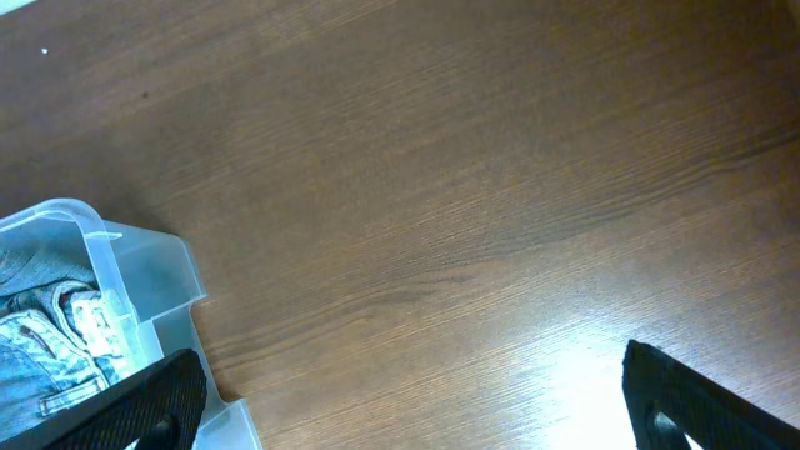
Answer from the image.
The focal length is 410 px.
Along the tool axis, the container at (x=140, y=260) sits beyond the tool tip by 18.5cm.
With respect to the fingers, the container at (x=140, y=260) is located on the left.
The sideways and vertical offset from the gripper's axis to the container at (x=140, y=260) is 19.0cm left and 7.7cm down.
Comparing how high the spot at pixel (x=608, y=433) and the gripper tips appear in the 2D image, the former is lower.
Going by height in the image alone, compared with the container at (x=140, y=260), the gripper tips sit lower.
